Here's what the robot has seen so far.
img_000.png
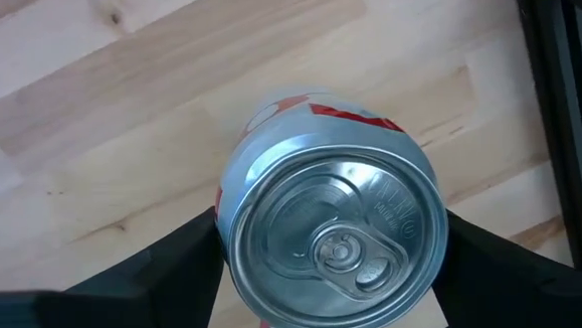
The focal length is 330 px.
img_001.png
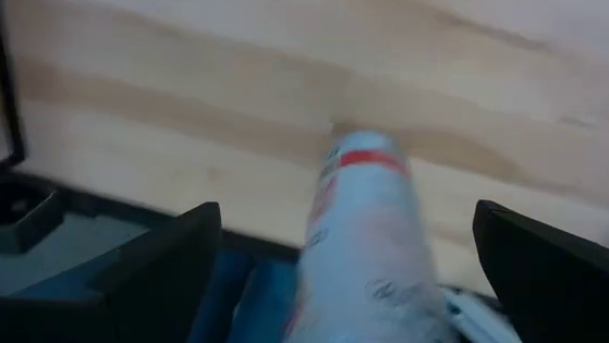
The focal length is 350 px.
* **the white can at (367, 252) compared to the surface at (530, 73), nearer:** white can at (367, 252)
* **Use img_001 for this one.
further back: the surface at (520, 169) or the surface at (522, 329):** surface at (520, 169)
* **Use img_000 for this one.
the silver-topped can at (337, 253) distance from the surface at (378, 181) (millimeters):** 21
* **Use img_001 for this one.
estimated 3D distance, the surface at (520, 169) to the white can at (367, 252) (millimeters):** 157
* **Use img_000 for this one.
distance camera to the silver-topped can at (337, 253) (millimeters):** 84
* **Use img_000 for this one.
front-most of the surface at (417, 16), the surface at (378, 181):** surface at (378, 181)
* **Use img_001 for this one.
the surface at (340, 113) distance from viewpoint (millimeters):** 223
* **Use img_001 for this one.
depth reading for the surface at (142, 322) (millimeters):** 71
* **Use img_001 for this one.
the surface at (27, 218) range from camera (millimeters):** 258
